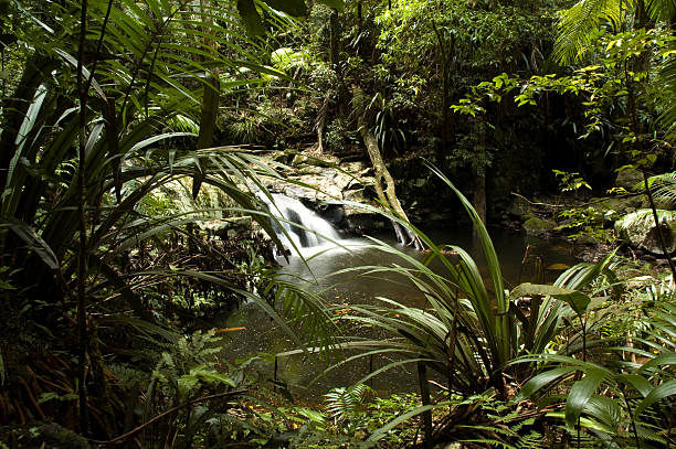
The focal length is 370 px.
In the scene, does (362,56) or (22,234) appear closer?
(22,234)

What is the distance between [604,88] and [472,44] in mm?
5946

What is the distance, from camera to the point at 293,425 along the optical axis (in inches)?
43.8

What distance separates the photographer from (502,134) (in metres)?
8.12

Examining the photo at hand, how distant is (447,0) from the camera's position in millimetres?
5973

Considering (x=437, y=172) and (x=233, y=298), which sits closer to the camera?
(x=437, y=172)

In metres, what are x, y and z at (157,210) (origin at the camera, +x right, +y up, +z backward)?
(-0.89, 0.07, -1.83)

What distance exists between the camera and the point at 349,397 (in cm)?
121

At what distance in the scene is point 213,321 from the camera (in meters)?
2.92

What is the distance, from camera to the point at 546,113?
8.30 meters

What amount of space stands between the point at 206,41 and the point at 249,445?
945mm

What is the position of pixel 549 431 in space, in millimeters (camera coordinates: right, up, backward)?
(568, -558, -1000)

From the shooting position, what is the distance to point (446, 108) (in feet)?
24.7

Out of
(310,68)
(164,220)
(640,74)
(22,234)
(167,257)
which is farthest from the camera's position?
(310,68)

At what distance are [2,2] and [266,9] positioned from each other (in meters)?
0.48

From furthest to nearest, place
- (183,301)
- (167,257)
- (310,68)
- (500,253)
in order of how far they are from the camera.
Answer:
(310,68) > (500,253) > (183,301) > (167,257)

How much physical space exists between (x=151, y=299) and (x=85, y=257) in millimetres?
1217

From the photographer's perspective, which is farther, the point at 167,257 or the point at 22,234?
the point at 167,257

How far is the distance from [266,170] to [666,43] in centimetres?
195

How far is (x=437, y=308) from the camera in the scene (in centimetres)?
130

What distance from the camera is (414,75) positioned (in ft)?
24.1

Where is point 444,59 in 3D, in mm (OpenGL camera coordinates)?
(1947, 3027, -6801)

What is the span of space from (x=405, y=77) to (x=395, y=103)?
25.5 inches
